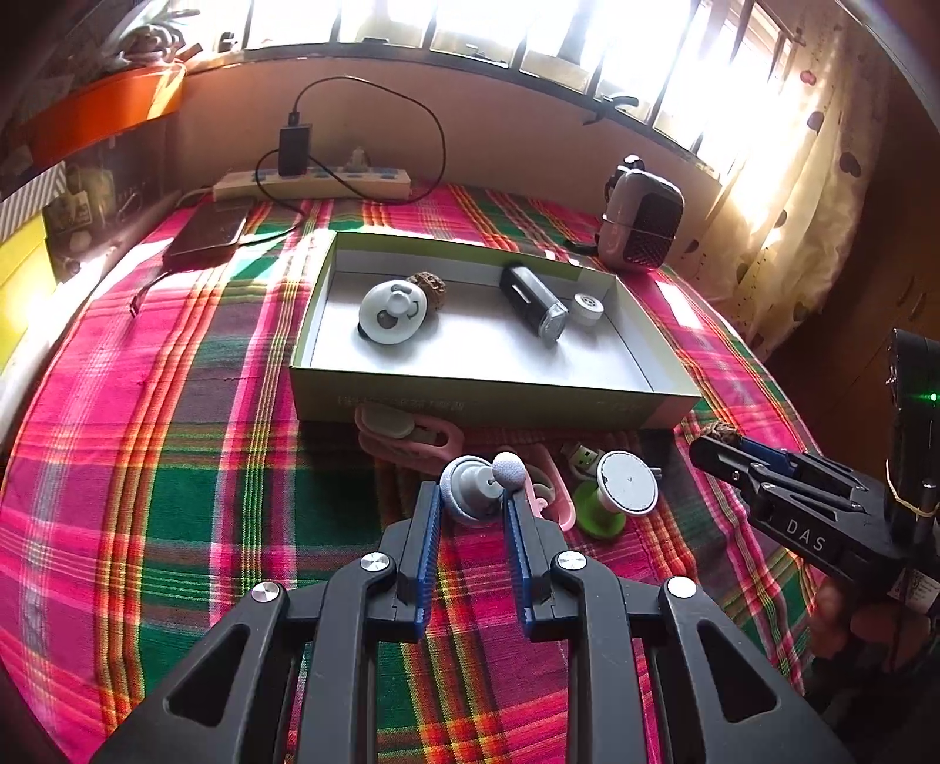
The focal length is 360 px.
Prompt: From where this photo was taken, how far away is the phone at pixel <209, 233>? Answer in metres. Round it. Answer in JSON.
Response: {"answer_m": 0.24}

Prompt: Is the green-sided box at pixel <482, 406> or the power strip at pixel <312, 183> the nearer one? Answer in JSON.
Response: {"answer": "green-sided box"}

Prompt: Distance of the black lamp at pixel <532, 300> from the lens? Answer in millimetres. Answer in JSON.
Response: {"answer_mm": 247}

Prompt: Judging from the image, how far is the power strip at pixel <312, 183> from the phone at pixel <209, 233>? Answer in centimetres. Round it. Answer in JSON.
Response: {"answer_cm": 16}

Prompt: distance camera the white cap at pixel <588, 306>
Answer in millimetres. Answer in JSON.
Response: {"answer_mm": 271}

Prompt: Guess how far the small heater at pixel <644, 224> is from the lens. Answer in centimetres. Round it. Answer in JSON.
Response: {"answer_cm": 35}

